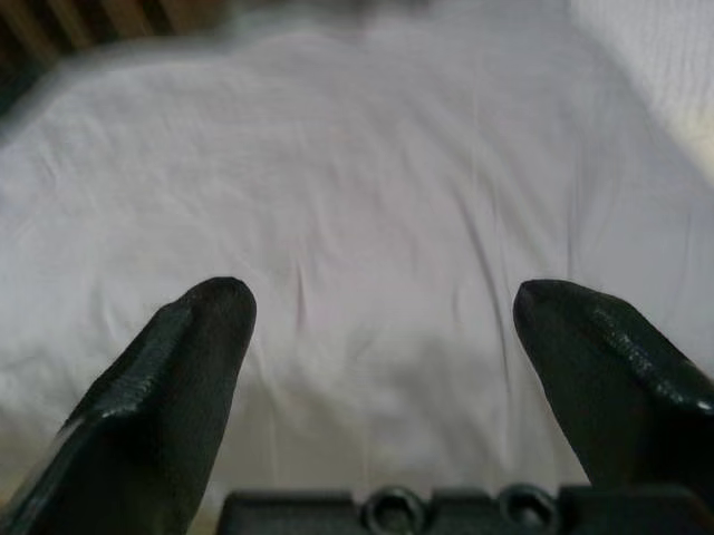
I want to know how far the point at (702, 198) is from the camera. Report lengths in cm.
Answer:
Roughly 41.5cm.
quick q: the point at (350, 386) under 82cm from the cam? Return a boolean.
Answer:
True
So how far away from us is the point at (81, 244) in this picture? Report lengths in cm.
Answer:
Roughly 60.7cm.
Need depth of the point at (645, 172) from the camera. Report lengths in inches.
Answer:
Roughly 17.1in.
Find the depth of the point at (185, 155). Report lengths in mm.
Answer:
Roughly 744mm.
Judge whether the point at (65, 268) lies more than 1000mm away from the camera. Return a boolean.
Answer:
False
